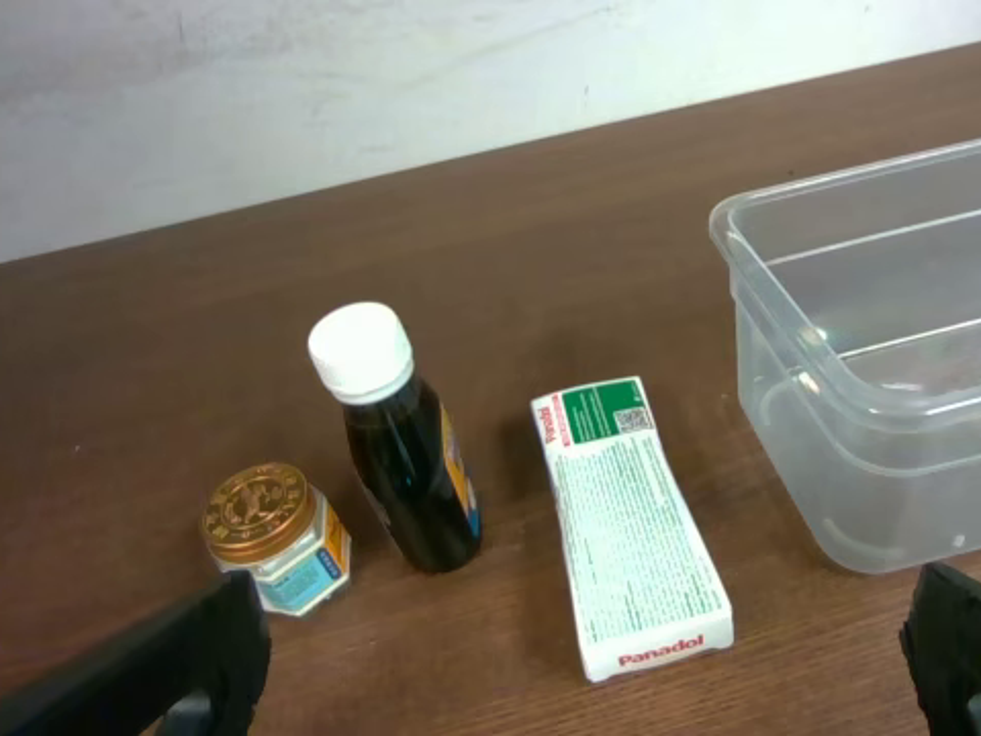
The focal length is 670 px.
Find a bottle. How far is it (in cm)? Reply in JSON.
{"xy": [397, 420], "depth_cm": 22.1}
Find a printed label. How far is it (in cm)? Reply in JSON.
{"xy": [460, 481], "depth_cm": 25.7}
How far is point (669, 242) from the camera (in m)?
0.441
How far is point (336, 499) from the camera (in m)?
0.308
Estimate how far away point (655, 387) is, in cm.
33.7
